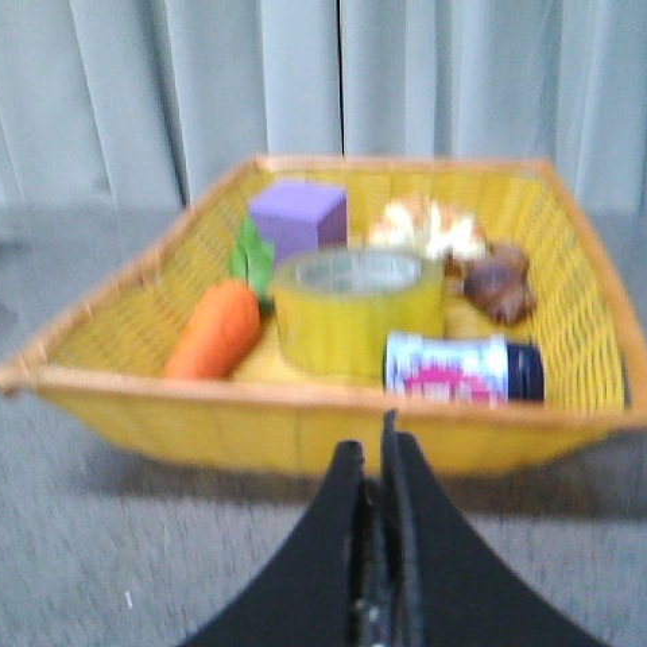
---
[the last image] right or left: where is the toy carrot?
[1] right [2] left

[2] left

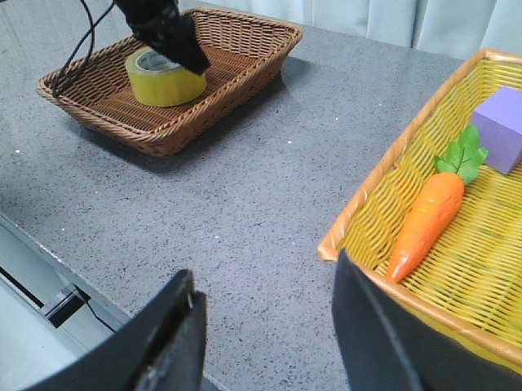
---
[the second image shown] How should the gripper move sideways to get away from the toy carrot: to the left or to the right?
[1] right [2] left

[2] left

